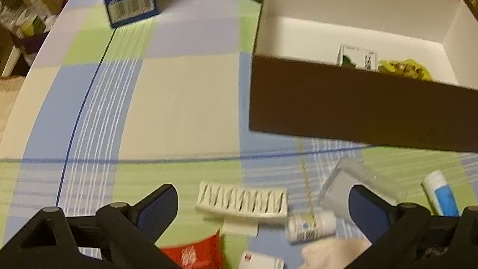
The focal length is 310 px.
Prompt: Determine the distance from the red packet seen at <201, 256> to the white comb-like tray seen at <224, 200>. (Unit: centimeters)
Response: Close to 5.6 cm.

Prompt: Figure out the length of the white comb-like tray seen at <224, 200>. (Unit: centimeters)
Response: Around 8.1 cm long.

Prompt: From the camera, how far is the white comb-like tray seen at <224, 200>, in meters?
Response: I'd estimate 0.271 m.

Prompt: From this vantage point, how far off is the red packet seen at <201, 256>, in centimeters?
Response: 24.9 cm from the camera.

